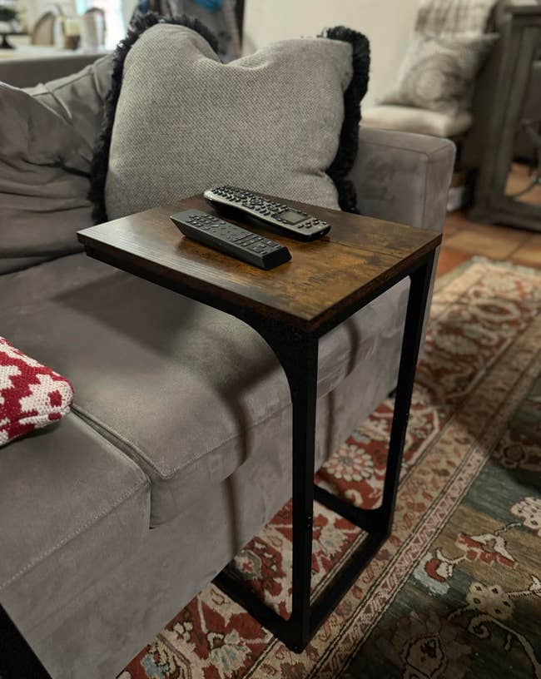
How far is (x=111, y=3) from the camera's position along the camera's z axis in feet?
13.3

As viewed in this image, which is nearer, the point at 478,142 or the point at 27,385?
the point at 27,385

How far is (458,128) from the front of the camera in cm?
247

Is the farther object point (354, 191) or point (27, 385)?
point (354, 191)

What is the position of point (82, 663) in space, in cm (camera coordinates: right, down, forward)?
(-24, 42, 69)

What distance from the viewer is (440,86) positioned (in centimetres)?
243

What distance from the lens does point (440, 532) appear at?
101 cm

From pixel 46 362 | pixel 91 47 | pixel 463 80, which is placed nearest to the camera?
pixel 46 362

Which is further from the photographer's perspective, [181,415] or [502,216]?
[502,216]

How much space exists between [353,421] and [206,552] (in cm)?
43

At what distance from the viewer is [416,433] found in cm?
127

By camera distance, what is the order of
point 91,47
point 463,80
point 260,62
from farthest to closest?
point 91,47, point 463,80, point 260,62

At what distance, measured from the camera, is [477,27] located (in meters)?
2.38

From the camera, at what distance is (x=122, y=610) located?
2.36ft

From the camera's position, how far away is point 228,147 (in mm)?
982

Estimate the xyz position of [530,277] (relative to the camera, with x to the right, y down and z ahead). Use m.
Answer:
(0.98, -0.23, 2.01)

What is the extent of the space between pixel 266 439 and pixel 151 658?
38 cm

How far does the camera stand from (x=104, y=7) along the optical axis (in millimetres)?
4082

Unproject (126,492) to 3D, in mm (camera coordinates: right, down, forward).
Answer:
(-165, 175, 612)

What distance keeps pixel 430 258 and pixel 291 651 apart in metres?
0.63

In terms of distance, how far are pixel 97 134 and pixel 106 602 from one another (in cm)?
91

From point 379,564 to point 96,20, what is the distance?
119 inches

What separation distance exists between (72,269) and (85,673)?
2.28 feet
